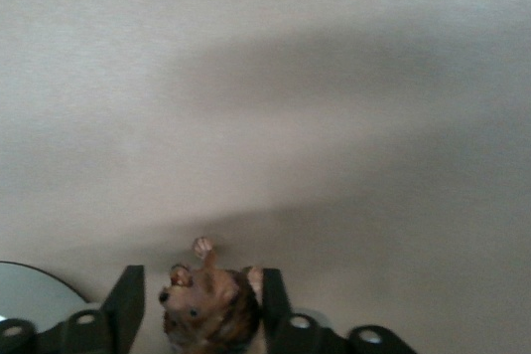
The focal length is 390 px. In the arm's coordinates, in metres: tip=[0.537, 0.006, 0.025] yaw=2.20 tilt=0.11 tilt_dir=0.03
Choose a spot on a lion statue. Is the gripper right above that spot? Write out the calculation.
Lion statue: pixel (208, 314)
Going straight down, the gripper lands at: (202, 304)
Offset right in the picture ≈ 0.007 m
Offset up in the picture ≈ 0.016 m (as if seen from straight overhead; perspective puts the point's pixel below the landing spot)
Picture right, in the arm's axes = (cos(yaw), sin(yaw)) = (cos(2.20), sin(2.20)) = (-0.589, 0.808)
Picture up, in the arm's axes = (-sin(yaw), cos(yaw)) = (-0.808, -0.589)
Move = offset right × picture right + offset up × picture up = 0.007 × (-0.589, 0.808) + 0.016 × (-0.808, -0.589) = (-0.017, -0.004) m
New position = tip + move = (0.537, 0.006) + (-0.017, -0.004) = (0.520, 0.002) m
Distance to move = √((-0.017)² + (-0.004)²) = 0.017 m
Lined up (within 0.02 m)? 0.017 < 0.02, so yes
